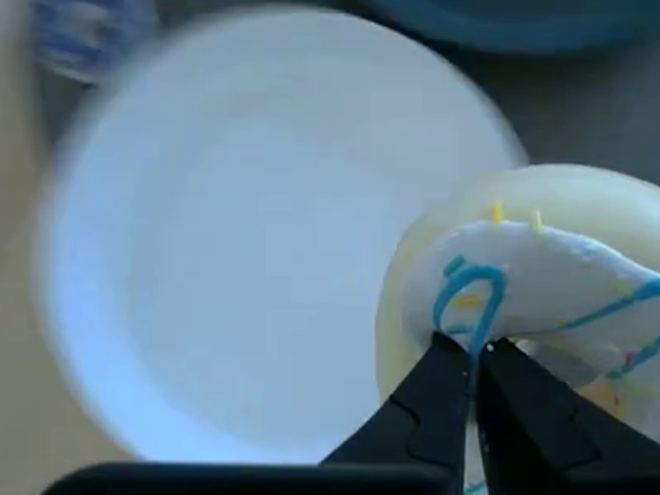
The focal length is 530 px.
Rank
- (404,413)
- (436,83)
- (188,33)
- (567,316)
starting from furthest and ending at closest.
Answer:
1. (188,33)
2. (436,83)
3. (567,316)
4. (404,413)

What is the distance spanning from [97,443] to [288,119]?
164mm

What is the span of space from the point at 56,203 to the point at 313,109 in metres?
0.108

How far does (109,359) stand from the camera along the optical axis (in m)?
0.220

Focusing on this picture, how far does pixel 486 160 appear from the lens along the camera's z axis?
0.208 meters

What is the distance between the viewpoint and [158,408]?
21.9 centimetres

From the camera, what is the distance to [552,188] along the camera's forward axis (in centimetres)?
9.4

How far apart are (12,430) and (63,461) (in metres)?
0.027

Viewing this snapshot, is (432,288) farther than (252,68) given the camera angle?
No

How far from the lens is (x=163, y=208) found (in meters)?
0.226

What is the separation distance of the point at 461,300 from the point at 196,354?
0.489 feet

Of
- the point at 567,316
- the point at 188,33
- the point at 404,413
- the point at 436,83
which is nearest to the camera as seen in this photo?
the point at 404,413

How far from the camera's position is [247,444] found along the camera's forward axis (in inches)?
8.28

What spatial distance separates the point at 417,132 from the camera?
21.4cm

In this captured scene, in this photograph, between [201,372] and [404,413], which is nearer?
[404,413]

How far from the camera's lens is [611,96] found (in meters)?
0.217

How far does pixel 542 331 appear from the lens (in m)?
0.095

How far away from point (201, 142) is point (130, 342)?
0.085 metres

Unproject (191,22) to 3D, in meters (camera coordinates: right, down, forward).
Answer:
(-0.060, -0.100, 0.249)

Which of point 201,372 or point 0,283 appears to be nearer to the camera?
point 201,372

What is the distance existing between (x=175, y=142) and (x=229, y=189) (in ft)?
0.095

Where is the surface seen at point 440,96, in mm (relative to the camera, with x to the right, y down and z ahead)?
(44, -60, 210)

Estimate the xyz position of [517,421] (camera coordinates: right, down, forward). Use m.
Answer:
(0.024, 0.022, 0.064)
